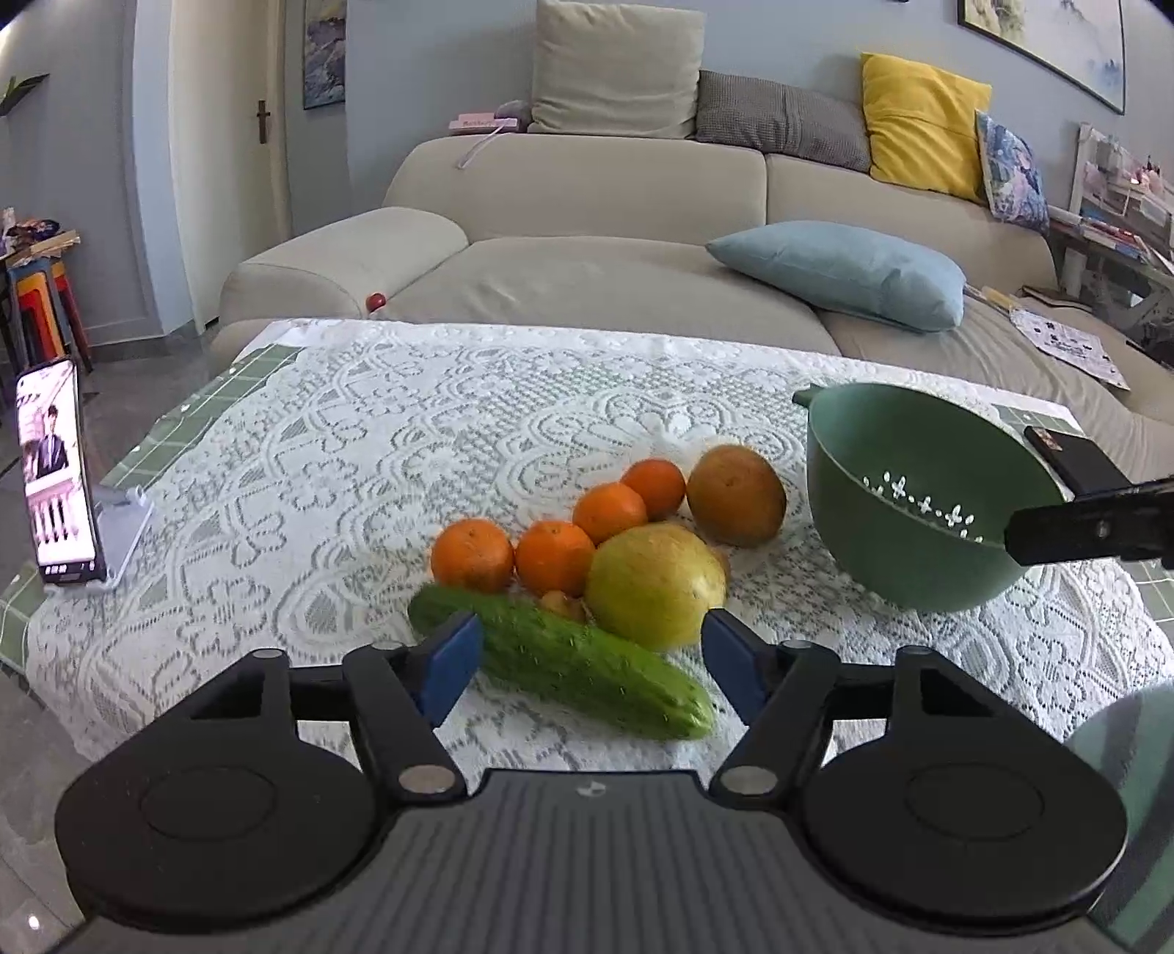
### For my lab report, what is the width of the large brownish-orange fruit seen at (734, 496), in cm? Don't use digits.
six centimetres

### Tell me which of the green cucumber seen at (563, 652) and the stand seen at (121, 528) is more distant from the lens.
the stand

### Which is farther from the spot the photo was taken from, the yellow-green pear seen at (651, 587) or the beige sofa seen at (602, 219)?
the beige sofa

